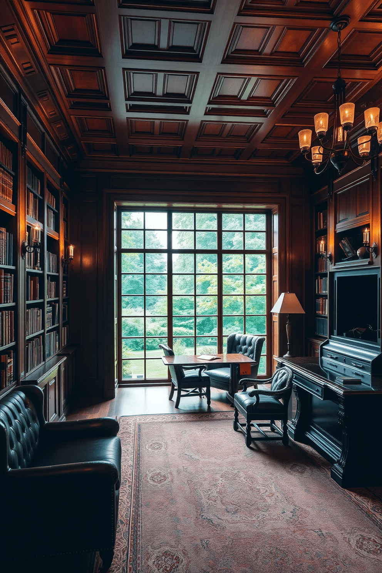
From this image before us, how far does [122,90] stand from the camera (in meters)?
3.97

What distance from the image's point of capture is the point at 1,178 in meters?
3.04

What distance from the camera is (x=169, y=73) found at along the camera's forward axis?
12.1 feet

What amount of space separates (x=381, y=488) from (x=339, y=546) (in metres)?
0.97

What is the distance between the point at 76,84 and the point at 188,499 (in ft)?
13.5

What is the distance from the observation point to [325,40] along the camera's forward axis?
3174 mm

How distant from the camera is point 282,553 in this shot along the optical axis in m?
2.28

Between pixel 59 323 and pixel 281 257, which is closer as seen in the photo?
pixel 59 323

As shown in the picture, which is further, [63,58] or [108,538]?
[63,58]

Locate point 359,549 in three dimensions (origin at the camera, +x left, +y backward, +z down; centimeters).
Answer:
(-106, -232, 166)

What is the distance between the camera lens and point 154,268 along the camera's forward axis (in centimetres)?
668

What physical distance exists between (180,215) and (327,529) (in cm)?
527

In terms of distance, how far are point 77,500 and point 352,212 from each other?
454 cm

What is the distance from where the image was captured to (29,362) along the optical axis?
12.0ft

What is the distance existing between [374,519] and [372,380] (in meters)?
1.23

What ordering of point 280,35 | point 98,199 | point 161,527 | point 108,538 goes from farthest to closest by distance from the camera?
1. point 98,199
2. point 280,35
3. point 161,527
4. point 108,538

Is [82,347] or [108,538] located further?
[82,347]

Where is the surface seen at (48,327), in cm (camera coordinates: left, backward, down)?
(176, -454, 50)

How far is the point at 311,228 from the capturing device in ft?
21.0

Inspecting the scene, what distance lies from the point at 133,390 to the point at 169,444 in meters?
2.44

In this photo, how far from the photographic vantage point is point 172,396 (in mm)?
5609

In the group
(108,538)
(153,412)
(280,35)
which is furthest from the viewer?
(153,412)

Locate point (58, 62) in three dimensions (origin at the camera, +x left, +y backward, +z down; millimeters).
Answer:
(1220, -3381, -2060)
